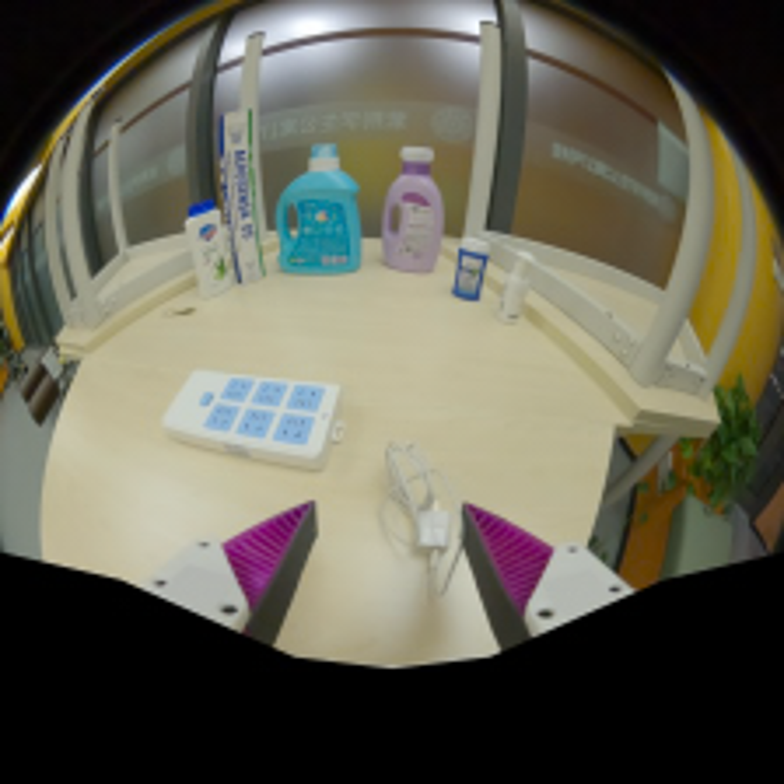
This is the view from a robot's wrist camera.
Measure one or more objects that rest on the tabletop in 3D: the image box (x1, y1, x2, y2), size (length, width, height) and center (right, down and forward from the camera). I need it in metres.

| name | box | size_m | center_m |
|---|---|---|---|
| white power strip | [161, 371, 343, 469] | [0.202, 0.093, 0.031] | [-0.153, 0.029, 0.303] |

